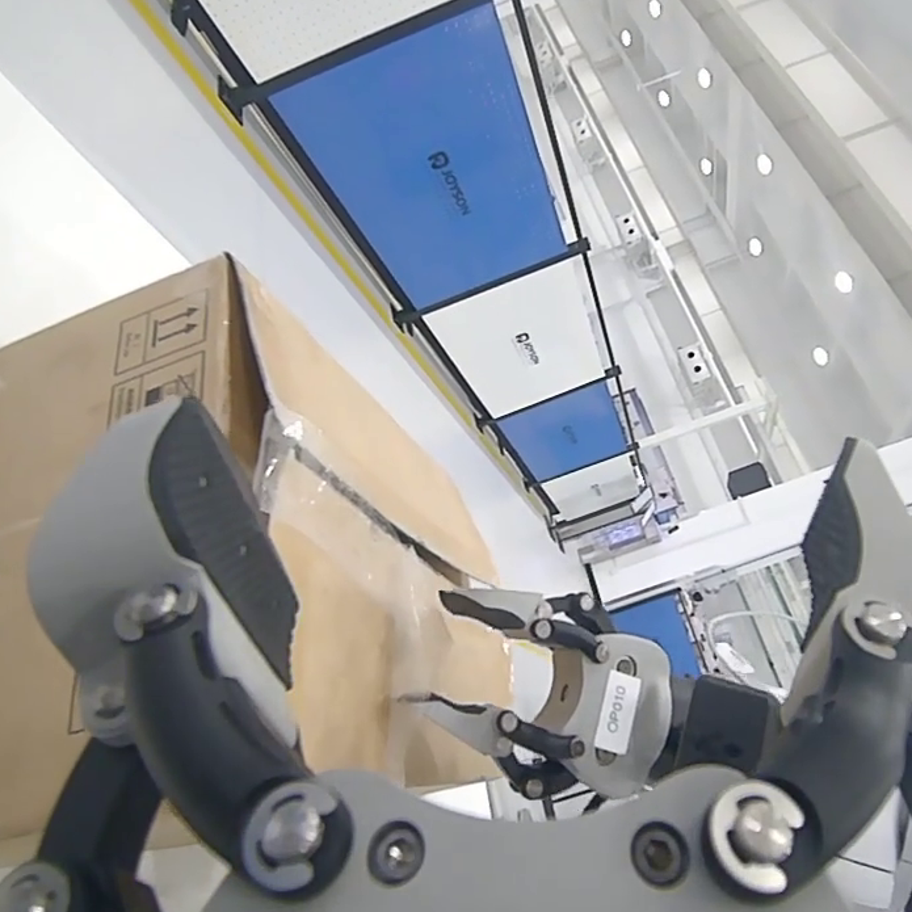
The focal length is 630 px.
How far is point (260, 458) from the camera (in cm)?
26.1
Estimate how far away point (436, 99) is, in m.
2.52
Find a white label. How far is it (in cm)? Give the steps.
Position in the image: (623, 688)
Edge pixels: (609, 751), (626, 674)
Size in pixels = sqrt((626 - 609)**2 + (751 - 674)**2) = 79 px
Real size ~ 3.5 cm
Distance from the camera = focal length * real size / size in pixels = 630 * 3.5 / 79 = 27.9 cm
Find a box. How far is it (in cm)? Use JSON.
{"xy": [40, 404], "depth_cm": 28.6}
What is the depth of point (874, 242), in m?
5.81
